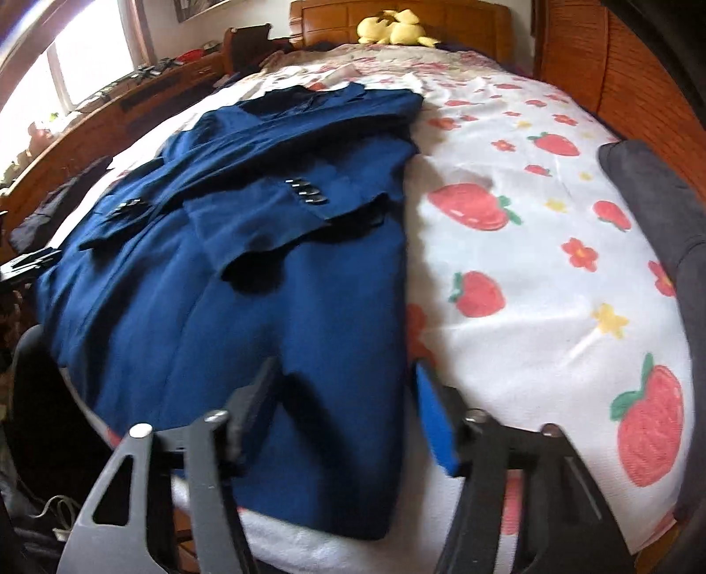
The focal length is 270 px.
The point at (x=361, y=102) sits 33.6 centimetres from the camera.
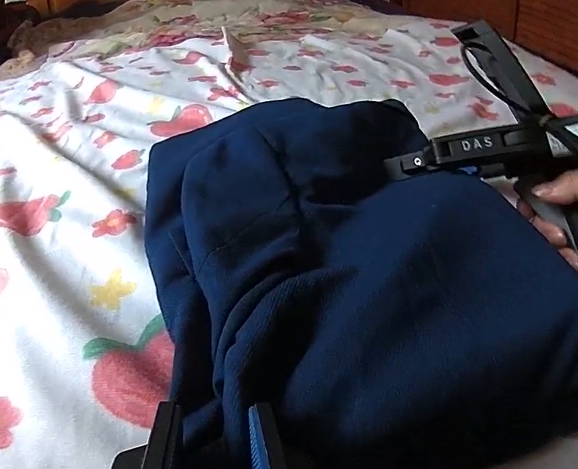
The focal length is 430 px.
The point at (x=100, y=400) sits 18.3 centimetres from the camera.
